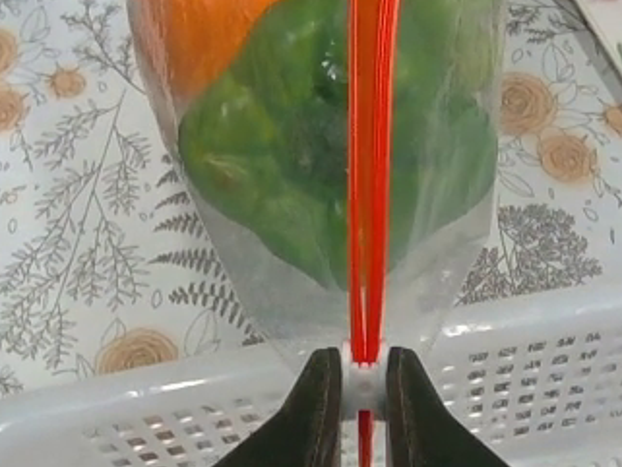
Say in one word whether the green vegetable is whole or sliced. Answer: Whole
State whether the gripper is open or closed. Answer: Nearly closed
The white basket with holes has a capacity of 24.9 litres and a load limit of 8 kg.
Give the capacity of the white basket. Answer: 24.9 litres
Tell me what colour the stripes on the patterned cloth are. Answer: No stripes; it has flowers and leaves
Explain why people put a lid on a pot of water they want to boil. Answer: A lid traps heat, so the water boils faster.
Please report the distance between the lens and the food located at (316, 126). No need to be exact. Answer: 18cm.
